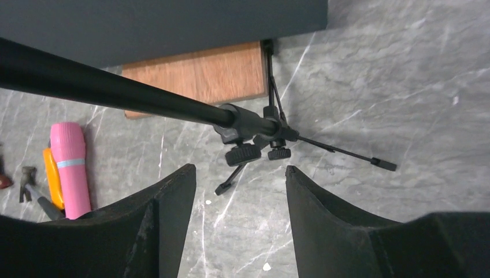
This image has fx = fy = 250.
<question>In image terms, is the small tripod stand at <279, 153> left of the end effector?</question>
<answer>no</answer>
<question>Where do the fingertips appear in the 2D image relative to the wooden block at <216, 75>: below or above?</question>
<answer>below</answer>
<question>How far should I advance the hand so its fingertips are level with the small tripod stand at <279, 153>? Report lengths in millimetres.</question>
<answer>about 58 millimetres</answer>
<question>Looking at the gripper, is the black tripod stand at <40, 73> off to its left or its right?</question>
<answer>left</answer>
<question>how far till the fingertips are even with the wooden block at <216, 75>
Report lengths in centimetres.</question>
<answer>about 18.1 centimetres</answer>
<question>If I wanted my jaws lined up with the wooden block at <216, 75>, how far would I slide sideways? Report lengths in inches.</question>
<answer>1.4 inches left</answer>
